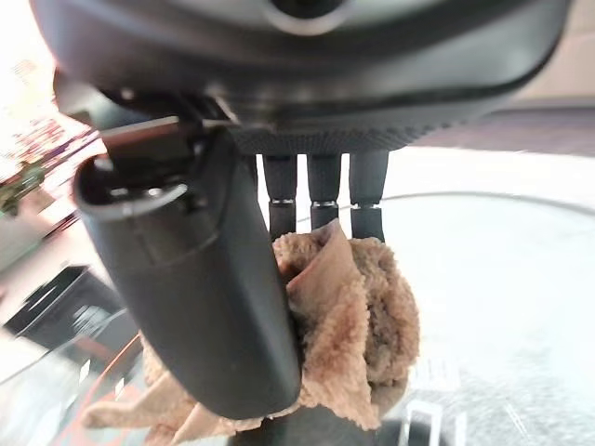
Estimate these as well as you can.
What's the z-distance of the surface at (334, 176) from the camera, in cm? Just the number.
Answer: 13
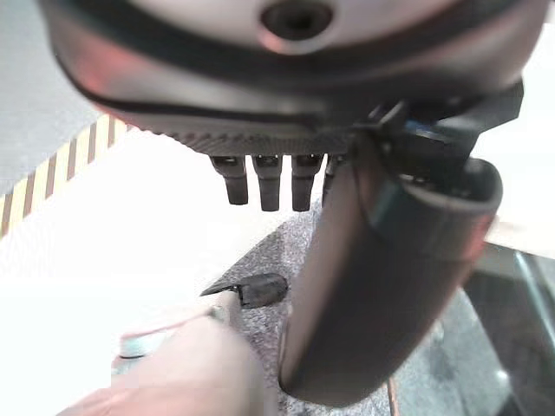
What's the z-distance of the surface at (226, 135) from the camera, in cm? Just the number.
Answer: 7
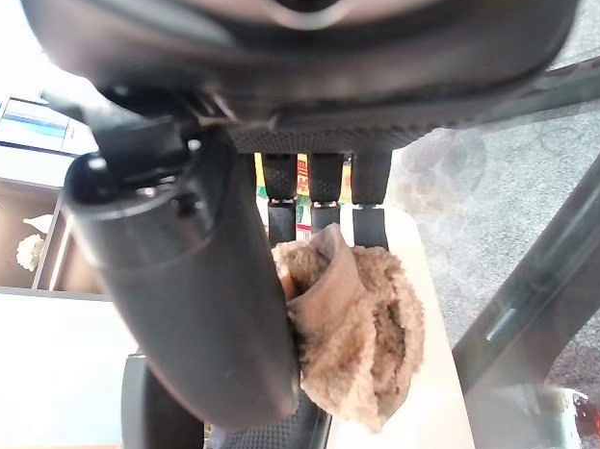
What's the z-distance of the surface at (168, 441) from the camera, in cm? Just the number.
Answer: 16
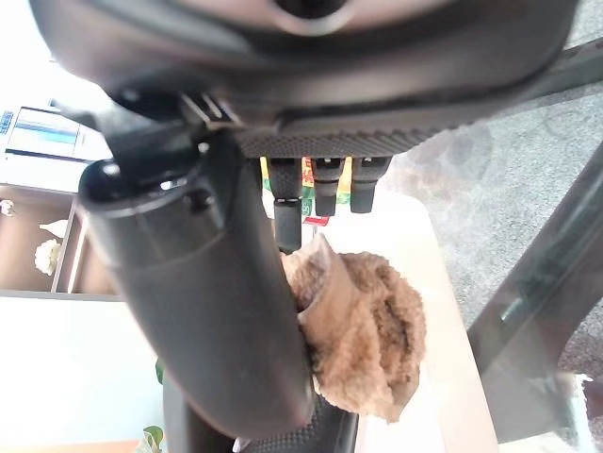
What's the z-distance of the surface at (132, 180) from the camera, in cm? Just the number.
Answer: 6
